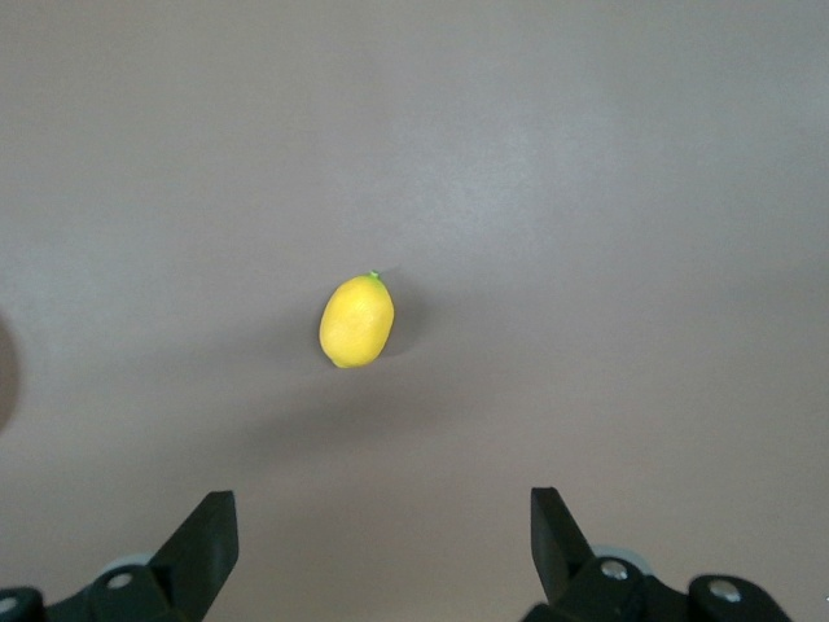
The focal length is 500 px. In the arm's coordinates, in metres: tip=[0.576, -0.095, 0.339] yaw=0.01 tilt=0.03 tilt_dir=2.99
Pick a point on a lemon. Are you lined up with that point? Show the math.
Lemon: pixel (358, 316)
Where the gripper would land: (412, 335)
Offset right in the image ~ -0.045 m
Offset up in the image ~ 0.025 m
Image right, in the arm's axes = (cos(yaw), sin(yaw)) = (cos(0.01), sin(0.01)) = (1.000, 0.010)
Image up, in the arm's axes = (-sin(yaw), cos(yaw)) = (-0.010, 1.000)
Move = offset right * image right + offset up * image up = -0.045 * (1.000, 0.010) + 0.025 * (-0.010, 1.000) = (-0.045, 0.025) m
Goal = tip + move = (0.576, -0.095) + (-0.045, 0.025) = (0.531, -0.070) m
Distance to move = sqrt((-0.045)**2 + 0.025**2) = 0.051 m
Lined up (within 0.02 m)? 0.051 >= 0.02, so no
